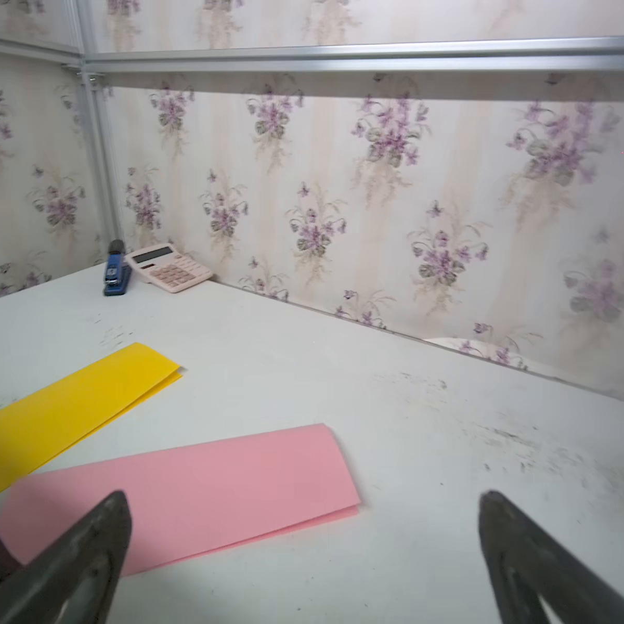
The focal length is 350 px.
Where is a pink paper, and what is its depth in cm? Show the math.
Location: (229, 492)
Edge pixels: (165, 450), (186, 557)
Span in the image = sqrt((186 - 165)**2 + (557 - 450)**2) = 109 px
Physical span ~ 10.0 cm
Distance from the camera = focal length * physical span / span in the image = 350 * 10.0 / 109 = 32.1 cm
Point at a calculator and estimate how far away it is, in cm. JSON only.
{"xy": [164, 267], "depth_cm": 73.5}
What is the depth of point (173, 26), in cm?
65.3
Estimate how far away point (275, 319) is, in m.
0.60
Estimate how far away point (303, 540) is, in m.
0.29
